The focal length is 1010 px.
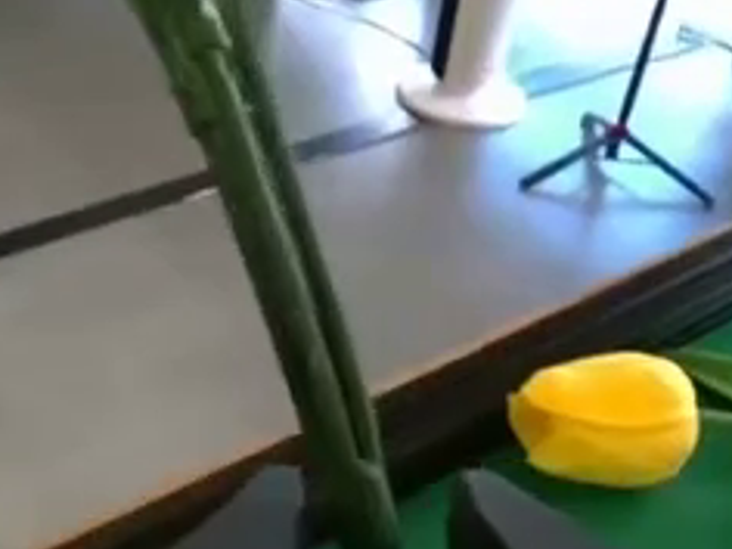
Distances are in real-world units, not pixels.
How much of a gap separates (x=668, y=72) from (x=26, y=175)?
172.7cm

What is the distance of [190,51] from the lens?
83 millimetres

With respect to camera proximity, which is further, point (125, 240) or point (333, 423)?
point (125, 240)

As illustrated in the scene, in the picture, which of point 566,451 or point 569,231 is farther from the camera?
point 569,231

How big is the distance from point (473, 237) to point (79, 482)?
0.964 meters

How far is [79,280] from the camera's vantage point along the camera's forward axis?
5.827 feet

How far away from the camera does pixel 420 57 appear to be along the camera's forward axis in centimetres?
268.8

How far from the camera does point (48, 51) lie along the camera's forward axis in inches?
98.21

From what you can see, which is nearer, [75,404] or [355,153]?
[75,404]

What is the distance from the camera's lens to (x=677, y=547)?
0.261m

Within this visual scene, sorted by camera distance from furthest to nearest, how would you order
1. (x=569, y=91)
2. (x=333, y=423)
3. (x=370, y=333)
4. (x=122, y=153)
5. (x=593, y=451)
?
1. (x=569, y=91)
2. (x=122, y=153)
3. (x=370, y=333)
4. (x=593, y=451)
5. (x=333, y=423)

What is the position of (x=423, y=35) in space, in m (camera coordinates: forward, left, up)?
(2.799, -0.149, 0.648)

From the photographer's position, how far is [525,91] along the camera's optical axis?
8.489ft

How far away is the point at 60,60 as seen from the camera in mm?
2456

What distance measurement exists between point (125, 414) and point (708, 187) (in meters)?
1.448

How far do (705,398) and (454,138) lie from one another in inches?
81.72

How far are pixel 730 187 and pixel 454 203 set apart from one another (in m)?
0.672

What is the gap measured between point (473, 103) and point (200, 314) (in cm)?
100.9

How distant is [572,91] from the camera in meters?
2.623

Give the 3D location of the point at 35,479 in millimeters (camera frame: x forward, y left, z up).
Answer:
(1395, 475, -293)

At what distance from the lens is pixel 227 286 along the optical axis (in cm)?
181.7

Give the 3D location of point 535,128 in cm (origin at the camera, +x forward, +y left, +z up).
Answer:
(244.3, -39.5, 34.2)

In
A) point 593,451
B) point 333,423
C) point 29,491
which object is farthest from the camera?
point 29,491
